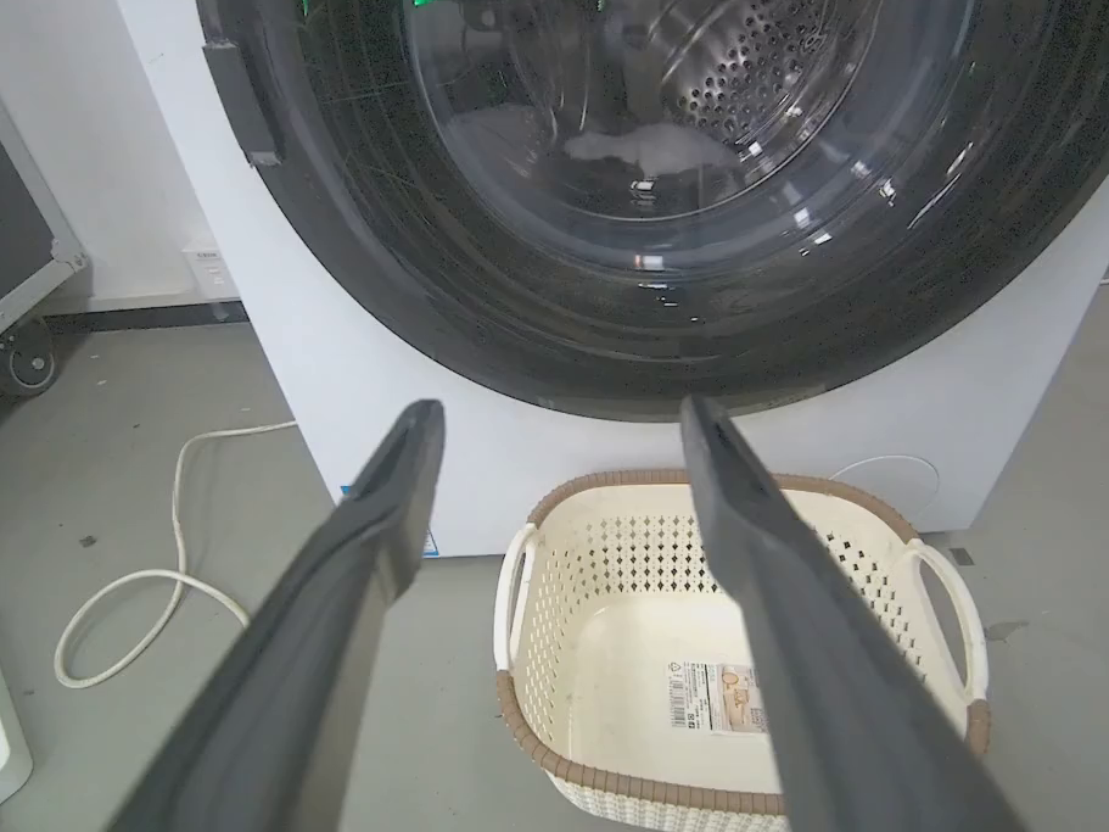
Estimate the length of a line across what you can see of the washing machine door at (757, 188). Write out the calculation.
Actual size ~ 46.7 cm
Opposite edges: (268, 188), (1097, 188)
Apparent size = 1097 - 268 = 829 px
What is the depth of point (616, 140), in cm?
38.7
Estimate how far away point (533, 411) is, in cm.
48.1
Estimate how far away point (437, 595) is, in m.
0.605
